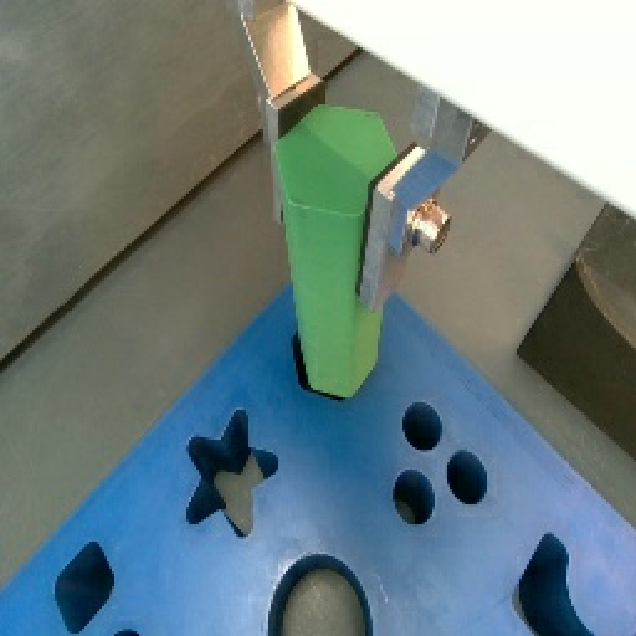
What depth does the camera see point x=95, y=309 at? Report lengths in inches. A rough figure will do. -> Depth: 12 inches.
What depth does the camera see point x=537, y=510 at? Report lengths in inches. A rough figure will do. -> Depth: 7 inches.
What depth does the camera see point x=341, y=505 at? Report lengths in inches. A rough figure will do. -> Depth: 7 inches.
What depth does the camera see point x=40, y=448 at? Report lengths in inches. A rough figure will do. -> Depth: 10 inches.
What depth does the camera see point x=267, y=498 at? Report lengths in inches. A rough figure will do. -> Depth: 7 inches.
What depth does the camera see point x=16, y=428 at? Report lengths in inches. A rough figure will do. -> Depth: 10 inches.
